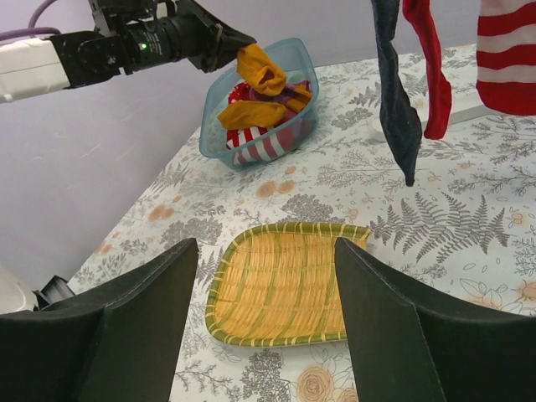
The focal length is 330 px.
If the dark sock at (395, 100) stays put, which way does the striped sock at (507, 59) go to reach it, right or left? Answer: Left.
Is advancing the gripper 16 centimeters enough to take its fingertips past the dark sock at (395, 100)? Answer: Yes.
